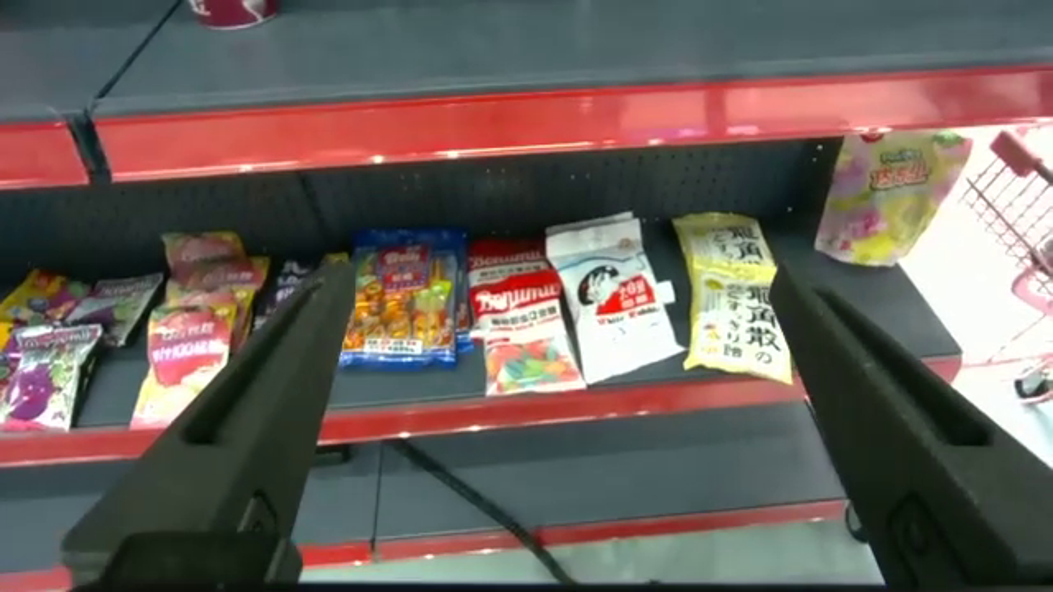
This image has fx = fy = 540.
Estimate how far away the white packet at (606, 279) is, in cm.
77.4
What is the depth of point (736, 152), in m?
0.782
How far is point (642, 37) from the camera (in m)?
0.401
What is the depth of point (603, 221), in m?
0.822
